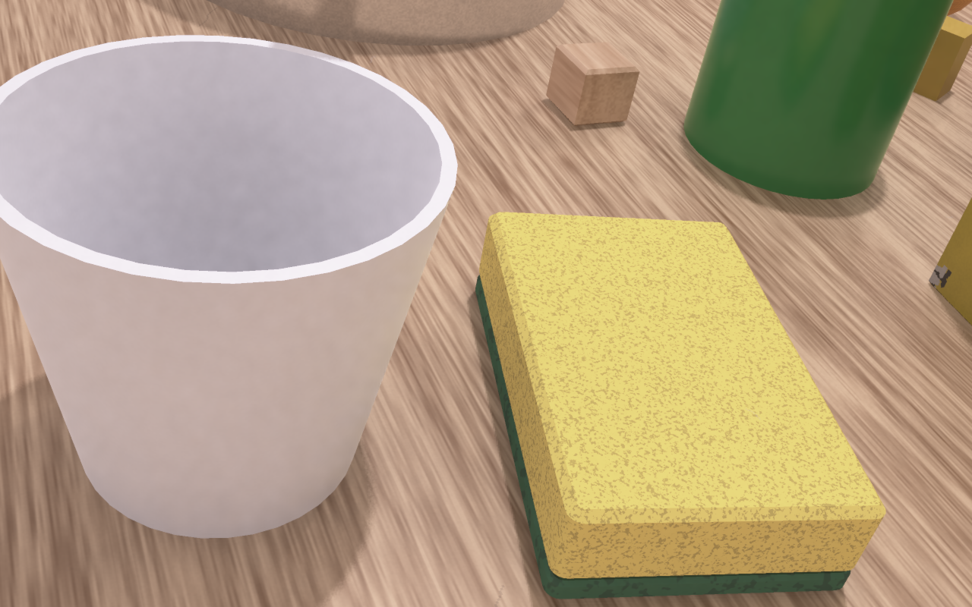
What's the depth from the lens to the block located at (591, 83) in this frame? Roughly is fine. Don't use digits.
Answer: thirty-eight centimetres
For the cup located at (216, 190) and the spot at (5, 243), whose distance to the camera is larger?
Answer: the cup located at (216, 190)
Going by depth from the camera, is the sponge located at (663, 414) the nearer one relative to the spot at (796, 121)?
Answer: yep
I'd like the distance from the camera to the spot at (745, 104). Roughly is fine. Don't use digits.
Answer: thirty-seven centimetres
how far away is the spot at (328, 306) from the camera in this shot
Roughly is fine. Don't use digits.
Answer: eighteen centimetres
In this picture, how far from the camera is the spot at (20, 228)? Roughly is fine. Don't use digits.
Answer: seventeen centimetres
